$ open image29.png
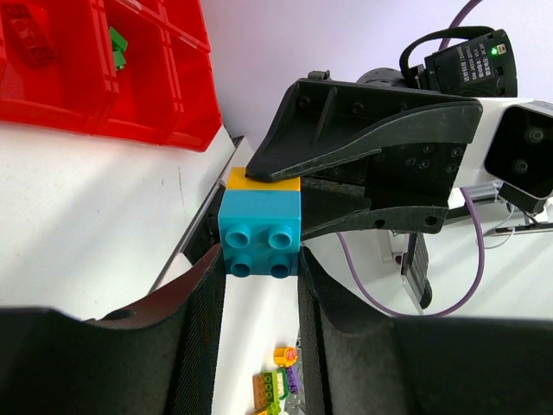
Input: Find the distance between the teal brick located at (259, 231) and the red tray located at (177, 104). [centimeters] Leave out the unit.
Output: 44.6
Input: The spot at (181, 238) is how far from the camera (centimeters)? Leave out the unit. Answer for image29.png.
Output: 58.7
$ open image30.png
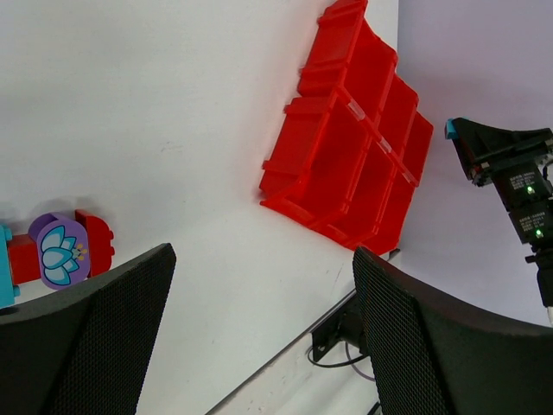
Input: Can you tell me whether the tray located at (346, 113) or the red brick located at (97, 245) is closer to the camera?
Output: red brick
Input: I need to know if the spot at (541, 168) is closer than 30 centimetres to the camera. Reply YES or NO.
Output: NO
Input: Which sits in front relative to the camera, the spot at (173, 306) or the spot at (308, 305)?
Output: spot at (173, 306)
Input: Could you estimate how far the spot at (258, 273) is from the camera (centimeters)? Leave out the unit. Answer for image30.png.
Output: 51.8
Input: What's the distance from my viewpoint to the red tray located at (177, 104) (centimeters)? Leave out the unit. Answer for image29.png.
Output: 51.4
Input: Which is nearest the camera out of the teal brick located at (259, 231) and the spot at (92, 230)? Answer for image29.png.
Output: teal brick located at (259, 231)
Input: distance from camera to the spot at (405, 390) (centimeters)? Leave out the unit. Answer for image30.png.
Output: 9.1
